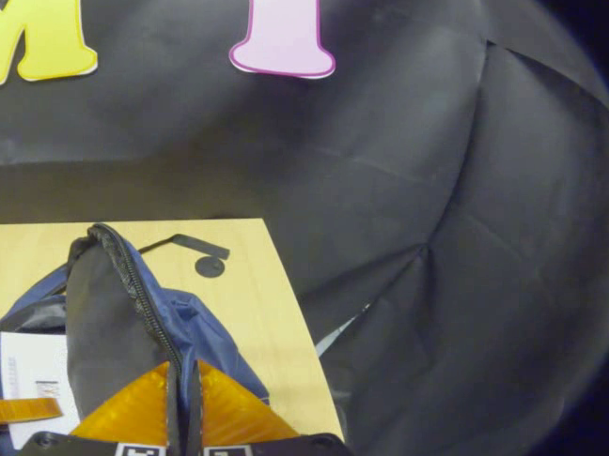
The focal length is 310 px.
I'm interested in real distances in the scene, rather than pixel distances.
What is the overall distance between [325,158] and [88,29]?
495 millimetres

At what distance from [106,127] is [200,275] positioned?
1.141 ft

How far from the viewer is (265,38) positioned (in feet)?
1.288

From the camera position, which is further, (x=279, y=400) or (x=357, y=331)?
(x=357, y=331)

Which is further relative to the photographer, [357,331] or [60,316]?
[357,331]

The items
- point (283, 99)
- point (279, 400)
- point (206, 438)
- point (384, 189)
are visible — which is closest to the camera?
point (206, 438)

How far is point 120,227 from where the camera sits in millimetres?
567

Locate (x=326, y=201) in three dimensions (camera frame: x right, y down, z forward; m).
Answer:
(0.050, -0.065, 0.668)

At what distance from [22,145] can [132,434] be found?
59.4 cm

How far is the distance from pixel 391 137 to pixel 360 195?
0.156 meters

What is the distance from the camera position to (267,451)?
0.063 metres

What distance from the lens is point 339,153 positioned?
0.596 meters

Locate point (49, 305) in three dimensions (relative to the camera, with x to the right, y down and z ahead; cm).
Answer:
(-36.6, 13.0, 32.8)

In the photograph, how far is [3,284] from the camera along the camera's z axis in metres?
0.352

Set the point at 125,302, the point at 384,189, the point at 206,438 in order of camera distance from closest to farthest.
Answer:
the point at 206,438 → the point at 125,302 → the point at 384,189

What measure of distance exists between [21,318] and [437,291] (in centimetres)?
86.8

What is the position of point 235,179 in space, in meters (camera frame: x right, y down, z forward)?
(-0.132, -0.110, 0.597)

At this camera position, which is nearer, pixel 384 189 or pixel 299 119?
pixel 299 119

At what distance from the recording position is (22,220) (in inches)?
18.63

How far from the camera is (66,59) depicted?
32.2 cm

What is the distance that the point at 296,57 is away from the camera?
423mm

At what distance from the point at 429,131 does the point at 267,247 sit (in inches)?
17.75

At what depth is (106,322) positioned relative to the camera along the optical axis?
13.9cm
